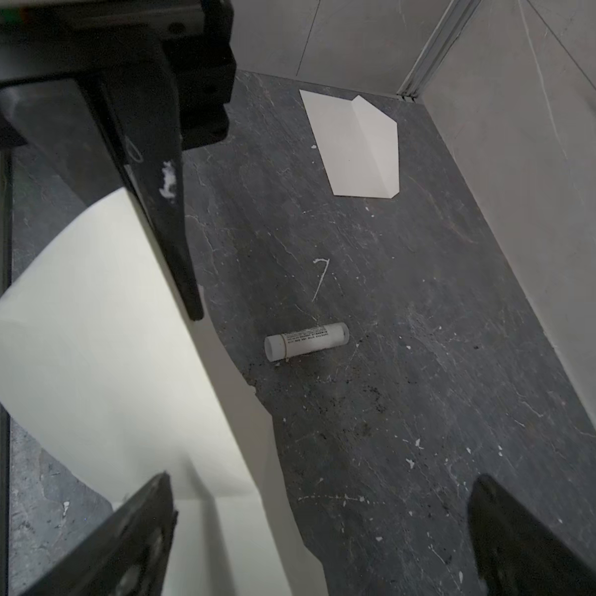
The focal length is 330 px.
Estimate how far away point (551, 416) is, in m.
0.499
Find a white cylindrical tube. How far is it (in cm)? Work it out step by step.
Position in the image: (331, 336)
Edge pixels: (265, 350), (348, 330)
Span in the image = √((348 - 265)² + (350 - 330)²) = 85 px
Real span ≈ 9.9 cm
Distance = focal length × real span / span in the image = 330 × 9.9 / 85 = 38.4 cm
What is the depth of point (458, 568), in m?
0.354
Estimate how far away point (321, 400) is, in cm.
37.1
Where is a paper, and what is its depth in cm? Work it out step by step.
Position in the image: (357, 135)
Edge pixels: (317, 144), (397, 142)
Span in the image = √((397 - 317)² + (144 - 142)²) = 80 px
Real span ≈ 13.9 cm
Distance = focal length × real span / span in the image = 330 × 13.9 / 80 = 57.3 cm
